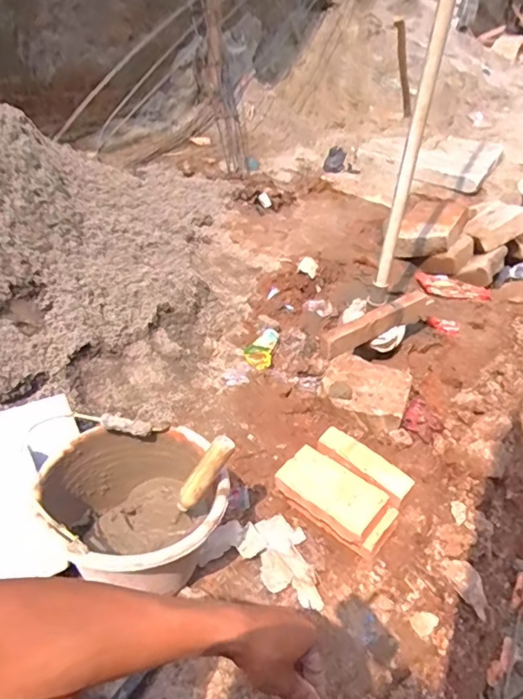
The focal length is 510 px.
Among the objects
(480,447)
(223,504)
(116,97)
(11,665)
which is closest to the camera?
(11,665)

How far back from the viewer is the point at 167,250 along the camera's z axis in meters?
1.380

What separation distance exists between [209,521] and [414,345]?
2.750ft

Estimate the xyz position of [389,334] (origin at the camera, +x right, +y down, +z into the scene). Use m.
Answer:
(0.328, -0.038, 1.302)

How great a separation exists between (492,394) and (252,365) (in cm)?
56.3

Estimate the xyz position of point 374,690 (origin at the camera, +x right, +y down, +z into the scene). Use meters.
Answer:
(0.163, 0.490, 0.733)

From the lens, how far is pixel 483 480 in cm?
102.1

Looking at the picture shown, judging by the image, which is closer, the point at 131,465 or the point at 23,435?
the point at 23,435

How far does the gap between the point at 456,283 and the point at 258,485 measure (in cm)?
106.3

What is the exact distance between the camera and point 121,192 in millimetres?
1404

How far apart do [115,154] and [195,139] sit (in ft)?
1.138

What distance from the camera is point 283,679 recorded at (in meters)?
0.446

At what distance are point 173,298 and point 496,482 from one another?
83.3 centimetres

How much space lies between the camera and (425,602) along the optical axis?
0.833 metres

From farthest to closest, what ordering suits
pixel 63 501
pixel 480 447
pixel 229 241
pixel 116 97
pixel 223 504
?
pixel 116 97 → pixel 229 241 → pixel 480 447 → pixel 63 501 → pixel 223 504

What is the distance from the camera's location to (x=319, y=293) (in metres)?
1.498

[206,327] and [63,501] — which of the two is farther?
[206,327]

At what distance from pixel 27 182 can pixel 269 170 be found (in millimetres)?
1216

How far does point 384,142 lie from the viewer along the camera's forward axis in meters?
2.291

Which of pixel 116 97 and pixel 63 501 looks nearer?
pixel 63 501

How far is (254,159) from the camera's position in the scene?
84.73 inches

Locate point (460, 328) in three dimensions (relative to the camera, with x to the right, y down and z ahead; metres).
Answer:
(0.564, -0.058, 1.438)

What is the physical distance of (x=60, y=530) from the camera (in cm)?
67.7
